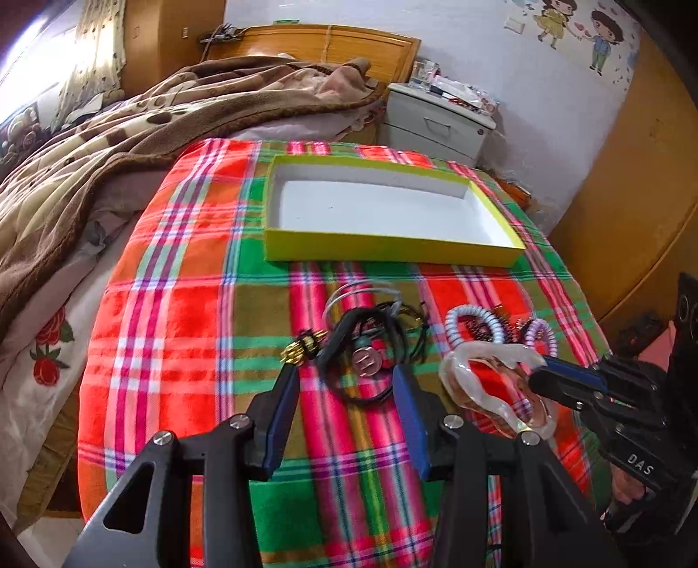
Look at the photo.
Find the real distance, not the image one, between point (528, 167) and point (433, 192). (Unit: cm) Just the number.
118.3
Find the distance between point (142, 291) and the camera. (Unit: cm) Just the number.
17.2
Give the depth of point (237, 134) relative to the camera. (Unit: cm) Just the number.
44.3
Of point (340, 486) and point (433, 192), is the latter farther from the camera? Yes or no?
yes
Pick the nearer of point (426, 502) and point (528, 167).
point (426, 502)
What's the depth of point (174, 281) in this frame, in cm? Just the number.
18.4
